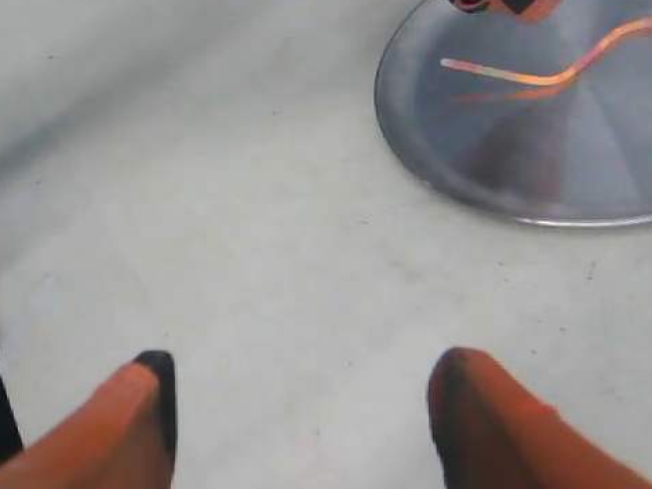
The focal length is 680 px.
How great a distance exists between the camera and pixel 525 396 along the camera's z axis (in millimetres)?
100

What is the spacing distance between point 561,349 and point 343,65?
27.6 centimetres

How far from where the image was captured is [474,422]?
101mm

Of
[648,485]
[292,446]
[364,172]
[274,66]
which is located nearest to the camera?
[648,485]

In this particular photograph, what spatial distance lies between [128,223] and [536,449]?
420 millimetres

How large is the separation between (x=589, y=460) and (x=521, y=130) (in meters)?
0.36

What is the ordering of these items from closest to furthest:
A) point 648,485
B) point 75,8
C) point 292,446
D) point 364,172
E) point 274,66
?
point 648,485, point 292,446, point 364,172, point 274,66, point 75,8

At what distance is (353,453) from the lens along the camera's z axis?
0.33 meters

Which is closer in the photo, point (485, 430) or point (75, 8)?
point (485, 430)

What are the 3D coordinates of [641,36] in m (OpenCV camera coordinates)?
(0.204, -0.135, 0.441)

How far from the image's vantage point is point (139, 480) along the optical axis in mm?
96

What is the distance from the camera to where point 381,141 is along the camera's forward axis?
17.80 inches

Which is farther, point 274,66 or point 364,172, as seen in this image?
point 274,66

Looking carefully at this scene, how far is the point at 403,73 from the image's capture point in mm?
472

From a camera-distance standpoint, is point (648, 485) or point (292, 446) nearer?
point (648, 485)

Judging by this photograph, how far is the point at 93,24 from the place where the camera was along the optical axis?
0.66m

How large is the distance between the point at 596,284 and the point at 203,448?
0.22 metres

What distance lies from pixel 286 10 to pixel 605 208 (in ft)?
1.10

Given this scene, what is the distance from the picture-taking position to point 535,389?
1.073 feet

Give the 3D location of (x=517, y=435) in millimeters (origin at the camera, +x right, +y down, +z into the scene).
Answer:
(24, 24, 88)

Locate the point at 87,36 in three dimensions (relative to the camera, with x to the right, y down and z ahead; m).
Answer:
(-0.230, -0.201, 0.649)

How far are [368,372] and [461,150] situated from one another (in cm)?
15.3

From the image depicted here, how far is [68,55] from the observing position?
25.06 inches
